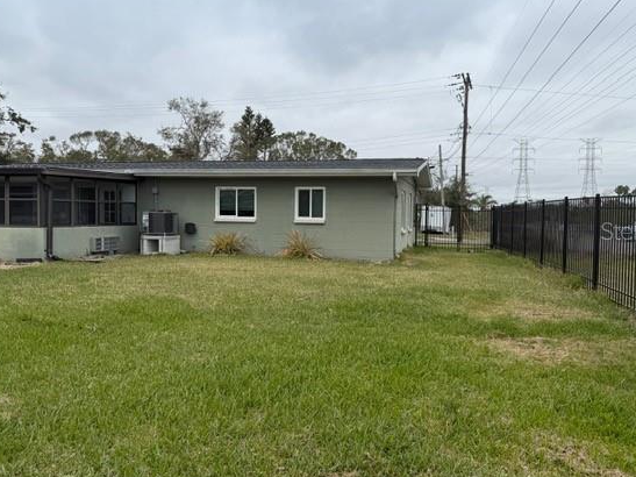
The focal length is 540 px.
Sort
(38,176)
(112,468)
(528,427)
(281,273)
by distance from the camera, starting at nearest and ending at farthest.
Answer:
(112,468) → (528,427) → (281,273) → (38,176)

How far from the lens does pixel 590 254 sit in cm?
943

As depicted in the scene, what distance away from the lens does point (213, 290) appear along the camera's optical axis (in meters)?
8.68

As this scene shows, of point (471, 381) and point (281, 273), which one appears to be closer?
point (471, 381)

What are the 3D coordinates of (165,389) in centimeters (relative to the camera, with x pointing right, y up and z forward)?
(-111, -110, 401)

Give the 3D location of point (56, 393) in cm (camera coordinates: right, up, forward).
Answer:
(-185, -110, 393)

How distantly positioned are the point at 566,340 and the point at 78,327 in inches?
208

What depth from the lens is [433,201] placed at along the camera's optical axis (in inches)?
1867

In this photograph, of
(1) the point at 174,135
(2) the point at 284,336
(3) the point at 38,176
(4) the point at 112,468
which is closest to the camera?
(4) the point at 112,468

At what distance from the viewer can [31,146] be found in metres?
47.4

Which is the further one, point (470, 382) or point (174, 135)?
point (174, 135)

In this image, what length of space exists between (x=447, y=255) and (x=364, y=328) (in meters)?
12.0

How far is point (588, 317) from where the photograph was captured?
277 inches

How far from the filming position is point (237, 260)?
14.1m

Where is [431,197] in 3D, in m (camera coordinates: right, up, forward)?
(9.87, 3.58, 46.52)

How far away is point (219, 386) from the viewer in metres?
4.06

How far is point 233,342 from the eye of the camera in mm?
5316

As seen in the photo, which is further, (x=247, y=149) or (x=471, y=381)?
(x=247, y=149)

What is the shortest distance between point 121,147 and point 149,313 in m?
44.7

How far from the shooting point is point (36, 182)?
13.4m

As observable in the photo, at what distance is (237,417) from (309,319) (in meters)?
3.02

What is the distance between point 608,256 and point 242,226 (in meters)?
10.1

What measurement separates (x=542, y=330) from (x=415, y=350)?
78.7 inches
